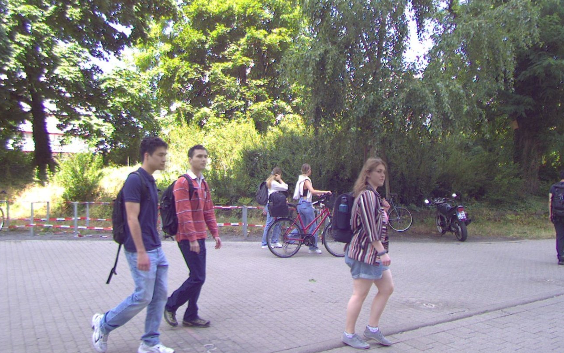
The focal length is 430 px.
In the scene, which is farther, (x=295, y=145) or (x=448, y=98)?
(x=295, y=145)

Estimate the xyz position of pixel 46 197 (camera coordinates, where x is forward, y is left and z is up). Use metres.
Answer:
(12.84, 7.19, -0.60)

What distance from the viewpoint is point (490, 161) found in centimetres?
1722

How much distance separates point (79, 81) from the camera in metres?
14.2

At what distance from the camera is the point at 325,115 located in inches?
451

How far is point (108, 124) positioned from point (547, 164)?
57.3 ft

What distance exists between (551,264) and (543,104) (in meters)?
9.74

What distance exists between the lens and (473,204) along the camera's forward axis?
15.0 m

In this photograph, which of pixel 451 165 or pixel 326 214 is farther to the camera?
pixel 451 165

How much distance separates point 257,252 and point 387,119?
451 centimetres

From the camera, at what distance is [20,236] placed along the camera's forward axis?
356 inches

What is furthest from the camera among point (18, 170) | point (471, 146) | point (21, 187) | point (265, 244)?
point (471, 146)

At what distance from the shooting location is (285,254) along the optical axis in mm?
8164

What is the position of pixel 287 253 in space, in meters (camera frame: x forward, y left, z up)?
(8.16, -0.09, -1.40)

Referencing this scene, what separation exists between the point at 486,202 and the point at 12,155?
61.7ft

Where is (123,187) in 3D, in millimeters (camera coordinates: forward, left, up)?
(3399, 1265, -86)

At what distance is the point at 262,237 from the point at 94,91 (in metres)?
10.9

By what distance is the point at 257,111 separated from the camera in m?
21.4

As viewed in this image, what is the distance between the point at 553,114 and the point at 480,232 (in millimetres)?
7296

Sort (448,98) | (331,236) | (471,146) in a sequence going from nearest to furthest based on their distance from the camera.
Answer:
(331,236), (448,98), (471,146)

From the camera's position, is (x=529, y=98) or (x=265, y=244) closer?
(x=265, y=244)

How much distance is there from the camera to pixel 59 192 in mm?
12282

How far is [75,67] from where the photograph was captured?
13.9 meters
